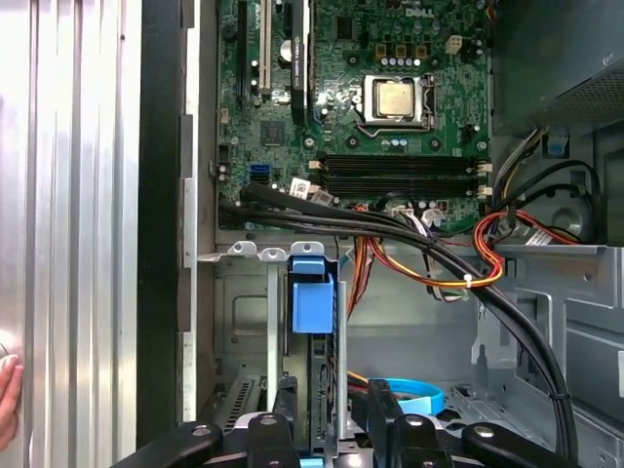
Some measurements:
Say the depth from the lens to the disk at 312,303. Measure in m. I'd estimate 0.201 metres.
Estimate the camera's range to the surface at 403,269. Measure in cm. It's 27.4 centimetres away.
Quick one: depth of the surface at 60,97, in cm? 35.4 centimetres or so.
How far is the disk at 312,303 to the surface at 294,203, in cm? That's roughly 9.4 centimetres.
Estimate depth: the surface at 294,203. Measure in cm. I'd estimate 27.3 centimetres.
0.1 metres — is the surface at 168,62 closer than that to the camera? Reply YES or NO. NO.
